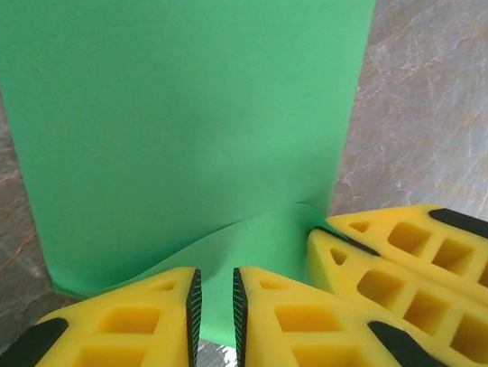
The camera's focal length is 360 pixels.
How far vertically does the green sheet at pixel x=177, y=69 sit from the gripper's forward line, in the gripper's own frame?
Options: down: 54 mm | up: 54 mm
Answer: up: 54 mm
Camera distance of the green sheet at pixel x=177, y=69?
Options: 138 mm | 235 mm | 81 mm
Answer: 81 mm
My fingers vs the green sheet at pixel x=177, y=69: how far apart, left to right?
Answer: Left: 9 mm.
